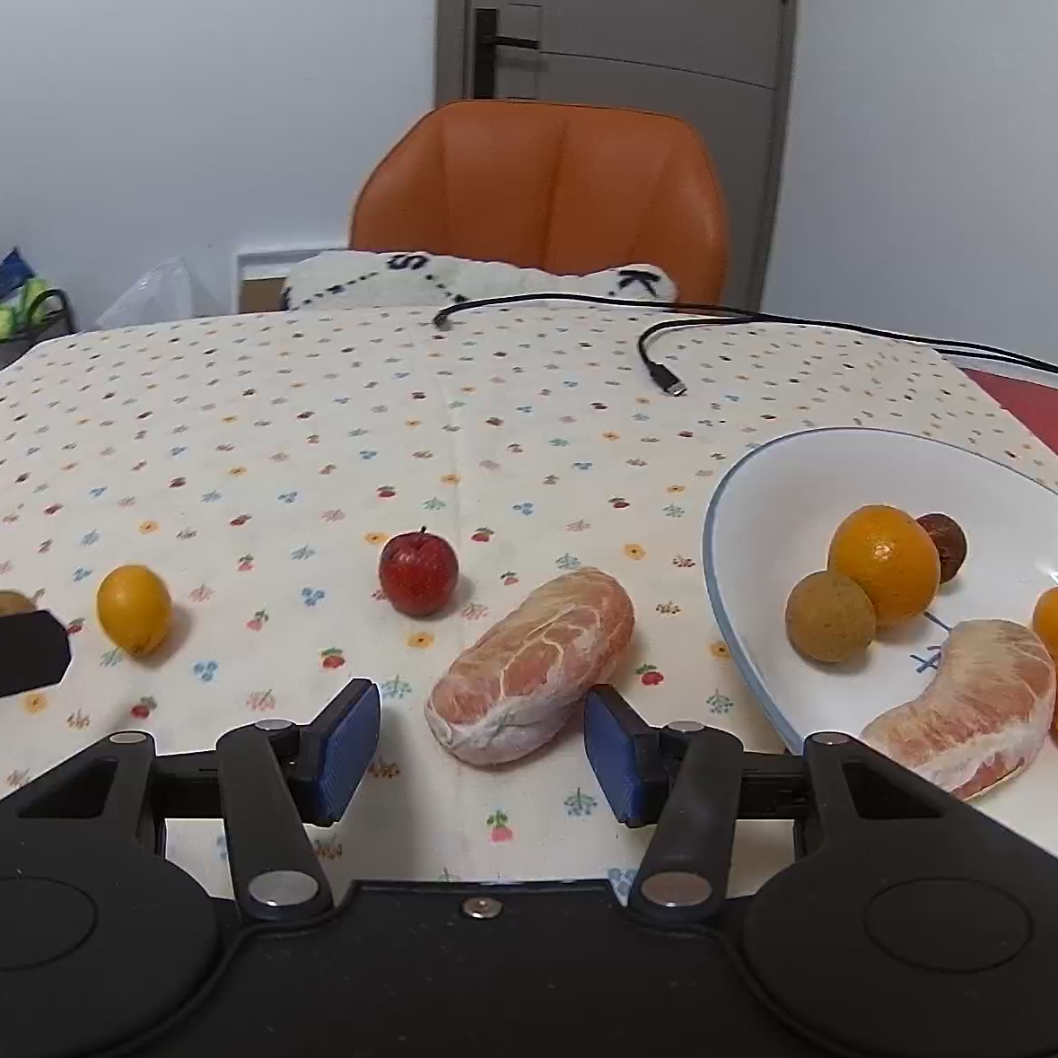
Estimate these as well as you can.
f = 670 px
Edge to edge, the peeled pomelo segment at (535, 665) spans 3.0 cm.
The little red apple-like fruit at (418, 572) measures 2.4 cm across.
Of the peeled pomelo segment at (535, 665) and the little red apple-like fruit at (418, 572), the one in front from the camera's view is the peeled pomelo segment.
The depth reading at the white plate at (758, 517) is 19.5 cm.
